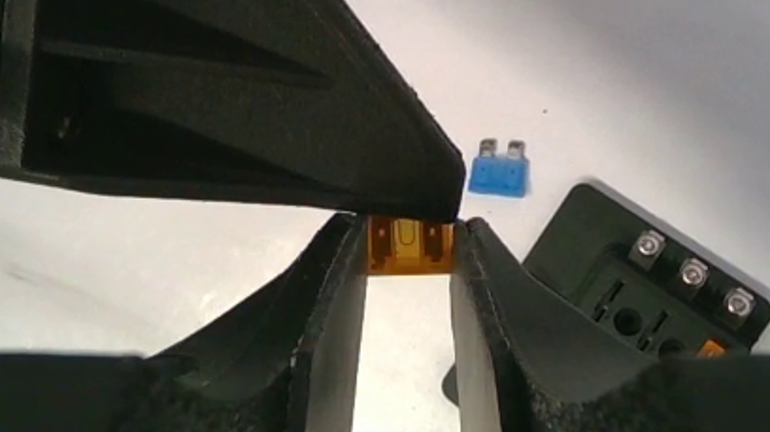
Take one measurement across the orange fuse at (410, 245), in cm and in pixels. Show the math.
Physical size ≈ 1.1 cm
Edge pixels: (410, 219), (410, 274)
Size in pixels = 274 − 219 = 55 px
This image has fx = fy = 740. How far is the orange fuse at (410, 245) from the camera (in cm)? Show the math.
Distance = focal length × physical size ÷ size in pixels = 740 × 1.1 ÷ 55 = 14.8 cm
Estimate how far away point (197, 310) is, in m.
0.289
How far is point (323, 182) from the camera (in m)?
0.139
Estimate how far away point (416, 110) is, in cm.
14.0
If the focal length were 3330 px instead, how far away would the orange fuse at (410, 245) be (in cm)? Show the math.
Distance = focal length × physical size ÷ size in pixels = 3330 × 1.1 ÷ 55 = 66.6 cm
